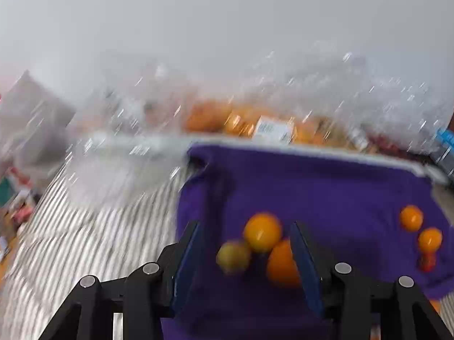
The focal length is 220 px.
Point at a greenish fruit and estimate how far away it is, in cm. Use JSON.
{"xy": [234, 256], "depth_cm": 16.8}
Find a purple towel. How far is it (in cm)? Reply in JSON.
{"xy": [322, 186], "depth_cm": 28.2}
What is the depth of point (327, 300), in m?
0.065
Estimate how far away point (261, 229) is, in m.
0.186
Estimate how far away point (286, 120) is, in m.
0.357
